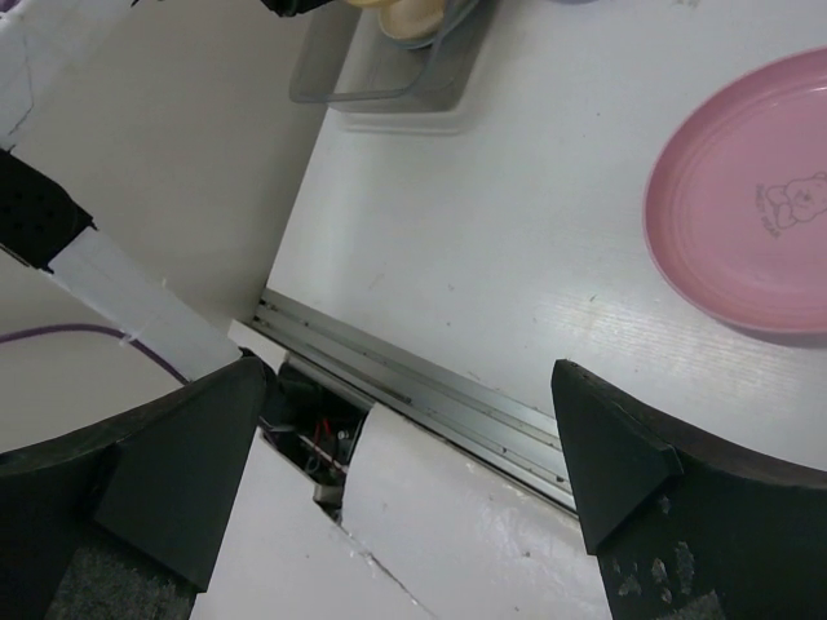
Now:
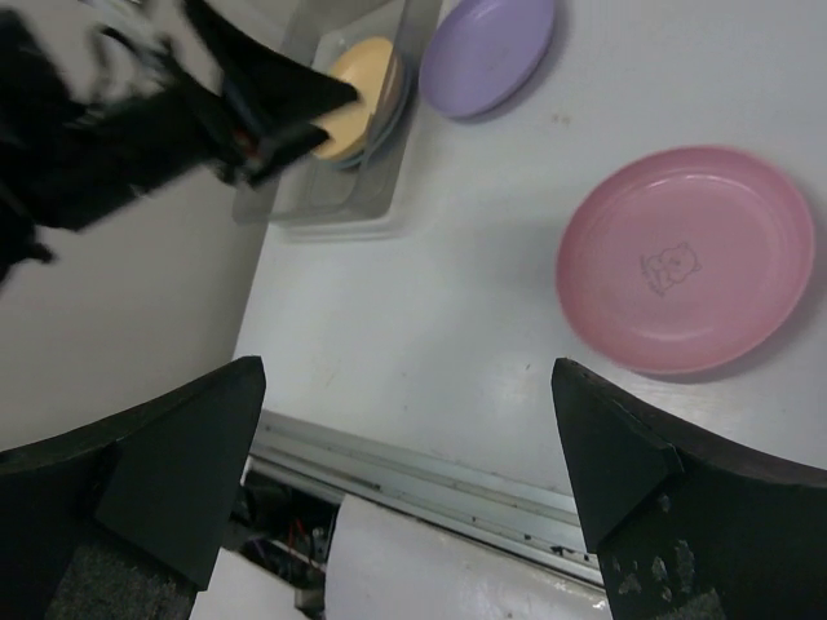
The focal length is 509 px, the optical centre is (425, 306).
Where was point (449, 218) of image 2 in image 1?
[526, 118]
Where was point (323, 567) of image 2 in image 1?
[345, 469]
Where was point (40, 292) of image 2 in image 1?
[90, 155]
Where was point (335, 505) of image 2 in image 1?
[363, 411]
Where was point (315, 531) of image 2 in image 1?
[341, 433]
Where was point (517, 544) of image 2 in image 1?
[546, 484]
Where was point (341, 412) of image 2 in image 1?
[381, 319]
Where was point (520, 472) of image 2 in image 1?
hidden
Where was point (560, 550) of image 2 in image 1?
hidden
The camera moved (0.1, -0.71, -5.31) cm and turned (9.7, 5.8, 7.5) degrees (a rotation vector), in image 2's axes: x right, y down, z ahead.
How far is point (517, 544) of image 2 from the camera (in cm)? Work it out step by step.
Match in image 1: (546, 484)
Lens distortion: small
Without the rotation = (546, 484) rotated by (-9.7, -5.8, -7.5) degrees = (529, 567)
Disparity in y = 567 − 544 = 23 px
Pixels from centre = 567 − 306 = 261 px
Depth = (focal length × move down − pixels from centre × move ahead) / disparity = (509 × (-0.71) − 261 × (-5.31)) / 23 = (-361.39 − (-1385.91)) / 23 = 1024.52 / 23 = 44.5 cm
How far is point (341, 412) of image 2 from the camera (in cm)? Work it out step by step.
Match in image 1: (381, 319)
Lens distortion: small
Without the rotation = (381, 319) rotated by (-9.7, -5.8, -7.5) degrees = (335, 416)
Disparity in x = 335 − 341 = -6 px, too small to triangulate
Depth by eye ≈ 64.5 cm
